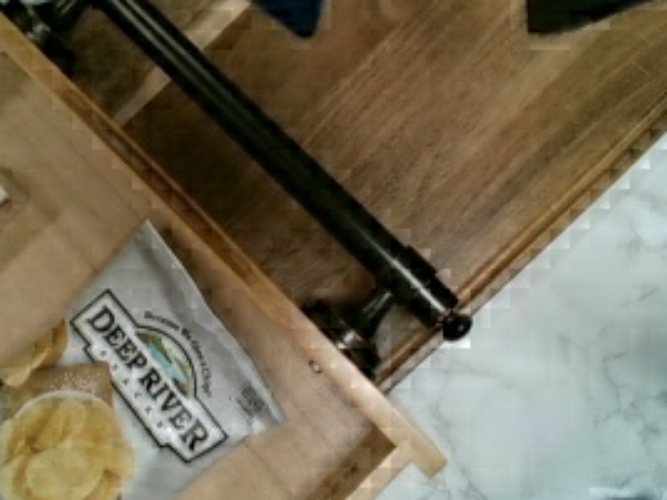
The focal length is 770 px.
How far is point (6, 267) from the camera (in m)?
0.44
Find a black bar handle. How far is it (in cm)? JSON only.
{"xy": [257, 143], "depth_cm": 38.3}
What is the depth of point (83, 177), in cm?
44.7
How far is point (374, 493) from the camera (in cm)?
34.0
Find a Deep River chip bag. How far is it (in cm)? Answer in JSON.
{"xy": [108, 409], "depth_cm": 39.6}
